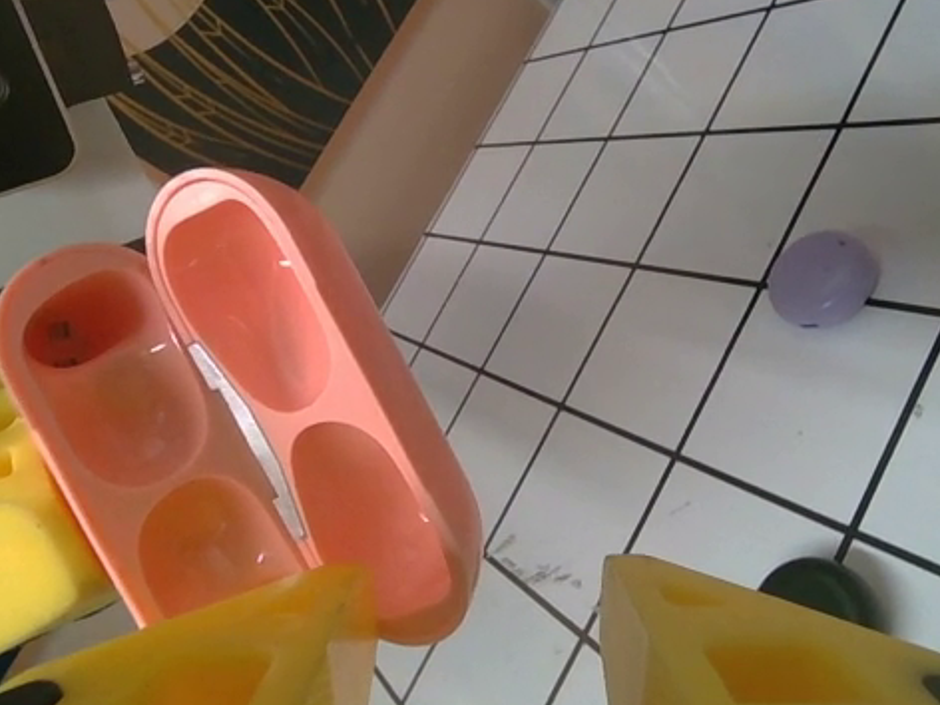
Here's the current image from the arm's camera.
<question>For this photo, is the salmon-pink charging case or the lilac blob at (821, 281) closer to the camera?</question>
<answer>salmon-pink charging case</answer>
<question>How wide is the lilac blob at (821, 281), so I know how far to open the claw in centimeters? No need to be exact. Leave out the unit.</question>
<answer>5</answer>
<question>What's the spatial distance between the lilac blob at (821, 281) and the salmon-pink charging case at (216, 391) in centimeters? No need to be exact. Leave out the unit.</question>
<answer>32</answer>
